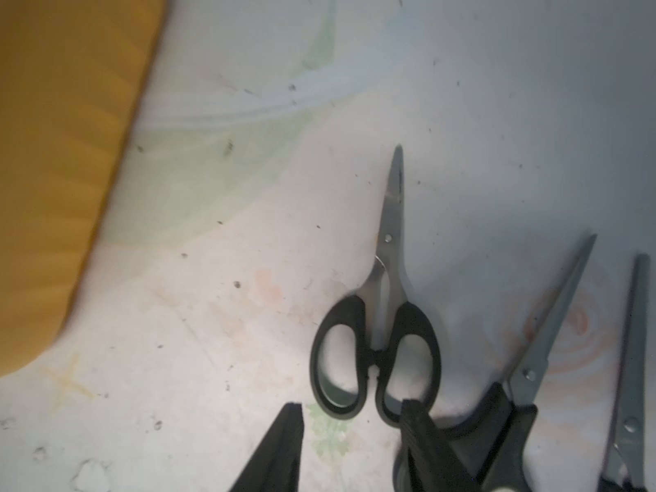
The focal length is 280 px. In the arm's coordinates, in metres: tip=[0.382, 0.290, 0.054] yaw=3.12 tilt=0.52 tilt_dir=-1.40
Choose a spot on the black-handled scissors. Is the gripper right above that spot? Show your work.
Black-handled scissors: pixel (353, 311)
Spot straight below the gripper: (352, 370)
Offset right in the picture ≈ 0.000 m
Offset up in the picture ≈ 0.026 m
Picture right, in the arm's axes = (cos(yaw), sin(yaw)) = (cos(3.12), sin(3.12)) = (-1.000, 0.022)
Picture up, in the arm's axes = (-sin(yaw), cos(yaw)) = (-0.022, -1.000)
Move = offset right * picture right + offset up * picture up = 0.000 * (-1.000, 0.022) + 0.026 * (-0.022, -1.000) = (-0.001, -0.026) m
Goal = tip + move = (0.382, 0.290) + (-0.001, -0.026) = (0.381, 0.264) m
Length of the move = sqrt((-0.001)^2 + (-0.026)^2) = 0.026 m
Lined up (within 0.02 m)? 0.026 >= 0.02, so no
